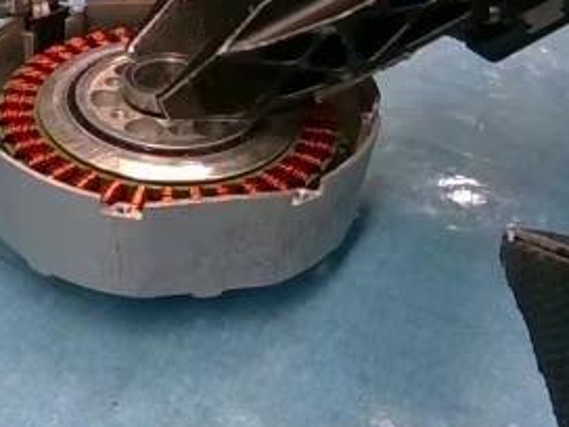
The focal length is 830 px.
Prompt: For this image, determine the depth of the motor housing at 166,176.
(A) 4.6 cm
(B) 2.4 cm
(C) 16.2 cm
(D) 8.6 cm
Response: C

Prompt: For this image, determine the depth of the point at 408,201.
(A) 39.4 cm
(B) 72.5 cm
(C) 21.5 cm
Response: C

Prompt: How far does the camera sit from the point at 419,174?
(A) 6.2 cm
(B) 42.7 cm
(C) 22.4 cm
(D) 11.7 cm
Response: C

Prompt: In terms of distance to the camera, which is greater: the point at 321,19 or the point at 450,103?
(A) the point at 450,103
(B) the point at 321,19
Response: A

